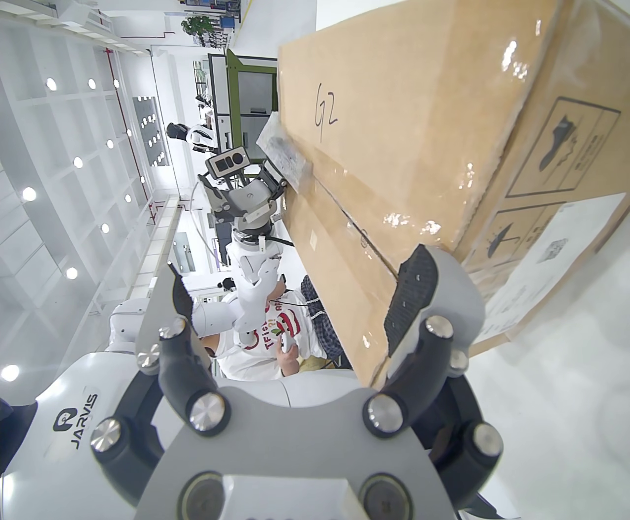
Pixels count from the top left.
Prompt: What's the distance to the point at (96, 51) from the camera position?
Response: 468.4 centimetres.

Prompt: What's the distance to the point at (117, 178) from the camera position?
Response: 522.2 centimetres.

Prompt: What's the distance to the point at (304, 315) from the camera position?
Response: 101.0 centimetres.

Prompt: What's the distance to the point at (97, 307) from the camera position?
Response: 426.4 centimetres.

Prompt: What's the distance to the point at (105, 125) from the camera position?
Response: 494.7 centimetres.

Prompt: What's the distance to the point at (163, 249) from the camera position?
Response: 572.1 centimetres.

